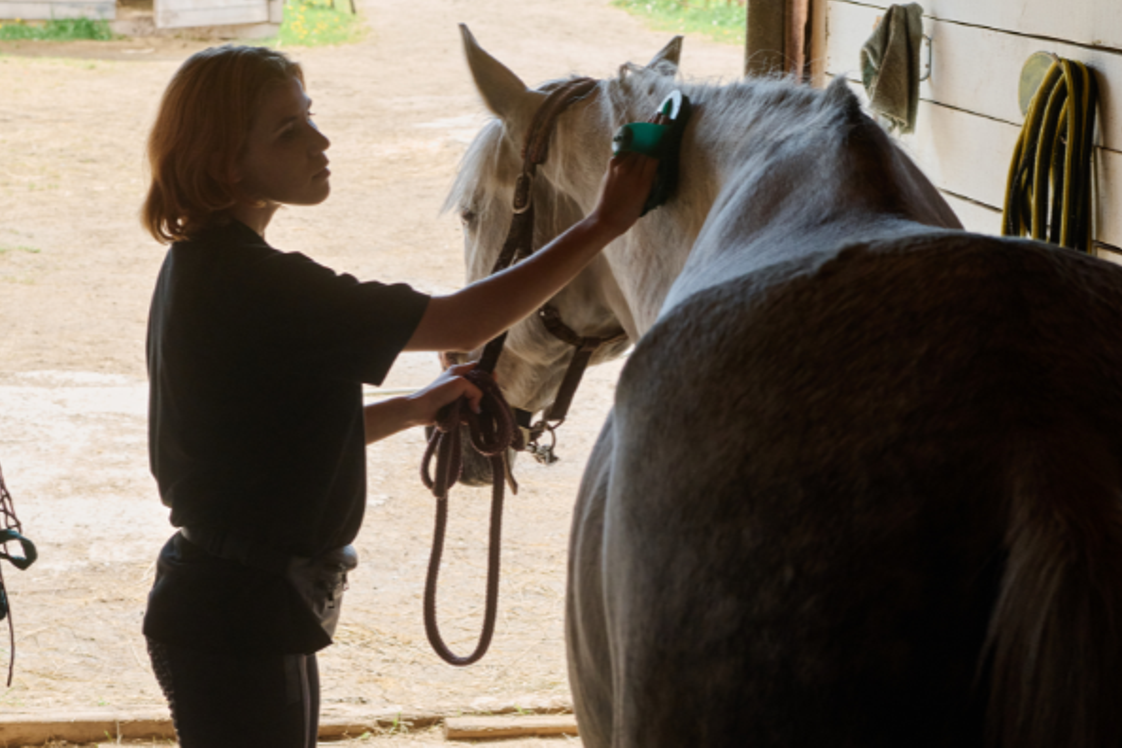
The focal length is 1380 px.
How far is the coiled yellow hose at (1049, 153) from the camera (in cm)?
267.8
